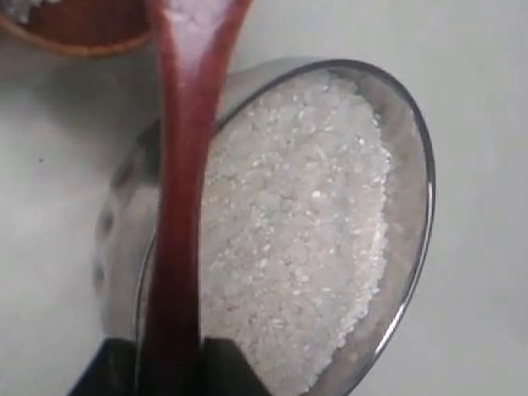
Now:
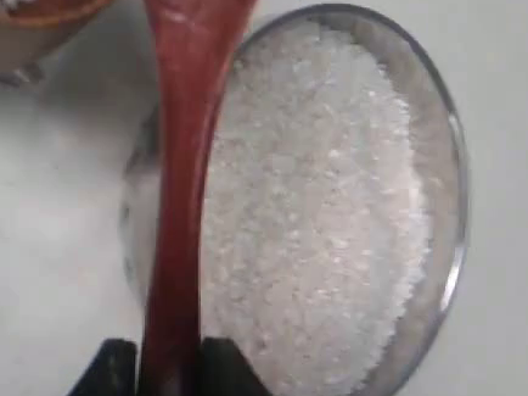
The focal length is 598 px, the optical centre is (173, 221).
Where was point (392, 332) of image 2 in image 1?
[329, 361]
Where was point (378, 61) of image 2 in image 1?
[374, 112]
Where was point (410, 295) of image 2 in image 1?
[352, 328]
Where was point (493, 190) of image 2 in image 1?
[439, 227]
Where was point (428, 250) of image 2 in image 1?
[377, 289]
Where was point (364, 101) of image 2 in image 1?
[353, 148]
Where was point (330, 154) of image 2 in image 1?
[313, 194]
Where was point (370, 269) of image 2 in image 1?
[324, 304]
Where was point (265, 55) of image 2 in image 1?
[276, 100]
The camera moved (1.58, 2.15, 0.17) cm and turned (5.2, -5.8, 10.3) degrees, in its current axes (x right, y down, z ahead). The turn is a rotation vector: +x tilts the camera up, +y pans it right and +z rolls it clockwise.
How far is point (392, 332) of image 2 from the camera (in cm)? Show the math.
Same point in image 1: (329, 361)
Lens distortion: small
With the camera's turn undone = (329, 361) rotated by (-5.2, 5.8, -10.3) degrees = (429, 387)
Shift in y = 387 − 332 = 55 px
Pixels from centre = 387 − 221 = 166 px
Depth = (focal length × move down − pixels from centre × move ahead) / shift = (598 × 2.15 − 166 × 0.17) / 55 = (1285.7 − 28.22) / 55 = 1257.48 / 55 = 22.9 cm
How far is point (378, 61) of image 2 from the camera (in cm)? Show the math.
Same point in image 1: (374, 112)
Lens distortion: small
With the camera's turn undone = (374, 112) rotated by (-5.2, 5.8, -10.3) degrees = (421, 124)
Shift in y = 124 − 61 = 63 px
Pixels from centre = 124 − 221 = -97 px
Depth = (focal length × move down − pixels from centre × move ahead) / shift = (598 × 2.15 − (-97) × 0.17) / 63 = (1285.7 − (-16.49)) / 63 = 1302.19 / 63 = 20.7 cm
